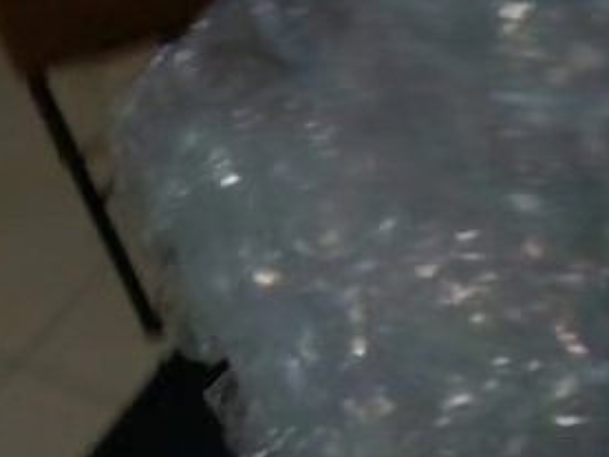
Determine whether the surface at x=559, y=314 is located at a distance greater than 4 centimeters from the camera. Answer: Yes.
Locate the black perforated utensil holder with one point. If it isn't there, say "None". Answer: None
Locate the bubble wrap with one point. If it isn't there, say "None". Answer: x=484, y=310
At what distance from the camera does the surface at x=411, y=190 appear? No need to be exact. Tell me briefly. Answer: Around 8 centimeters.
